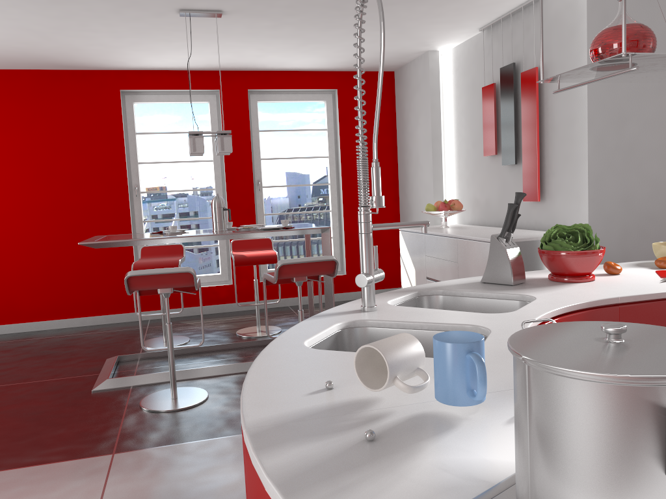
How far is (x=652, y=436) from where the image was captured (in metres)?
0.45

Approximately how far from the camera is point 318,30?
15.8 feet

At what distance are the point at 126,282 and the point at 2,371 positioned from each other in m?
1.95

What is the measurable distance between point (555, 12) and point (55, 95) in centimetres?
464

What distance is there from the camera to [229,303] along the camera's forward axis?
6.35 meters

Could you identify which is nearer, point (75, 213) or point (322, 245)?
point (322, 245)

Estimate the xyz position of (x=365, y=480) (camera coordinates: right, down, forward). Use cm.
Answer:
(4, 29, 71)

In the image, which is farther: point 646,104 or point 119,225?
point 119,225

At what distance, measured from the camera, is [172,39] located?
4884 mm

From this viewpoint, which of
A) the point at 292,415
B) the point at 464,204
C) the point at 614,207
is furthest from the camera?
the point at 464,204

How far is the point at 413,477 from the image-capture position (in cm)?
71

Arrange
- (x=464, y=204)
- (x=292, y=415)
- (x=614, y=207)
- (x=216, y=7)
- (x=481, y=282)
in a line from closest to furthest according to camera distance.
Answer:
1. (x=292, y=415)
2. (x=481, y=282)
3. (x=614, y=207)
4. (x=216, y=7)
5. (x=464, y=204)

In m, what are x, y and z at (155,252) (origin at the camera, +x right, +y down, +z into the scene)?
(-1.60, 0.03, 5.19)

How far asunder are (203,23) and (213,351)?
260cm

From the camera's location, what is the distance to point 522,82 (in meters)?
4.47

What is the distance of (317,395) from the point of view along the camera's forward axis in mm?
1024

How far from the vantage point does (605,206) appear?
347 centimetres

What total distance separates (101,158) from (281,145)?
190 centimetres

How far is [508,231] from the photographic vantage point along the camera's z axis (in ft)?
6.77

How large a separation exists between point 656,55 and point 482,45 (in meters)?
3.48

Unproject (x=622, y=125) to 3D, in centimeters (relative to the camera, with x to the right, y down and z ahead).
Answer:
(166, -71, 330)

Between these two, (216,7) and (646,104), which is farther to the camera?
(216,7)

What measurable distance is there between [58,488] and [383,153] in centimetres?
498
